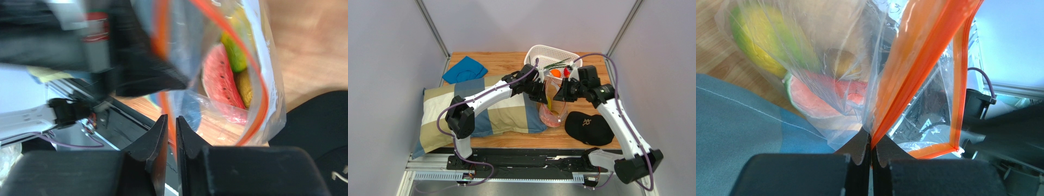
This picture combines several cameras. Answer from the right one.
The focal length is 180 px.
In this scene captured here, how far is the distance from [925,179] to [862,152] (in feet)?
0.17

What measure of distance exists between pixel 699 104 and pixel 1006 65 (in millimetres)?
763

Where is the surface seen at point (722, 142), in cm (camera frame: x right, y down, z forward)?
(-11.3, 3.2, 13.2)

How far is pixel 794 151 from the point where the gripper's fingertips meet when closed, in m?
0.09

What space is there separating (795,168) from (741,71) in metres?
0.24

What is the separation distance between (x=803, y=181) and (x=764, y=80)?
24.9 centimetres

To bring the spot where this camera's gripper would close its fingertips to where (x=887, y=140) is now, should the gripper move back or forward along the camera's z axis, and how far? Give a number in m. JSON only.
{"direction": "back", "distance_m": 0.051}

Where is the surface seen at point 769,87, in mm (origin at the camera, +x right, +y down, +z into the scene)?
(-141, -17, 242)

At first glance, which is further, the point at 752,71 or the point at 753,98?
the point at 752,71

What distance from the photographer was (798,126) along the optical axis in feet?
0.68

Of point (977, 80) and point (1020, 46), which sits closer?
point (1020, 46)

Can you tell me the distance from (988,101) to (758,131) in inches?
14.95

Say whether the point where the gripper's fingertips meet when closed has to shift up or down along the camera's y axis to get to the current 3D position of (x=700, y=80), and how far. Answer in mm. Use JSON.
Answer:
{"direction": "up", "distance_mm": 36}

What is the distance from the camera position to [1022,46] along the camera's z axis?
1.719 feet

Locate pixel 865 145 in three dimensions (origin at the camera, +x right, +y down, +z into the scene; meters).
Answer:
(-0.003, 0.023, 0.089)

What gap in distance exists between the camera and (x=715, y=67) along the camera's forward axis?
203 millimetres

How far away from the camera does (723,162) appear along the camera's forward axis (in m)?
0.13

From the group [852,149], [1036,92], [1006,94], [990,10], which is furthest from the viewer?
[1006,94]

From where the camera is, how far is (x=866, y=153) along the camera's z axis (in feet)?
0.27

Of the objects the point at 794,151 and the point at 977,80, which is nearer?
the point at 794,151

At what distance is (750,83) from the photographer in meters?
0.23

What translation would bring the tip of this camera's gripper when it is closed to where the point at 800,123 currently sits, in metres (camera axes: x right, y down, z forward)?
(-0.086, 0.010, 0.061)

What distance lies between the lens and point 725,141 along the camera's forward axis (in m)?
0.13

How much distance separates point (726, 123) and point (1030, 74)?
0.78 metres

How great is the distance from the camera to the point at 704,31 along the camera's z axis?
7.52 inches

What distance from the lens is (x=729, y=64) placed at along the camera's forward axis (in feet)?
0.69

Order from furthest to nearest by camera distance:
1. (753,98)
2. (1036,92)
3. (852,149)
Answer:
(1036,92) → (753,98) → (852,149)
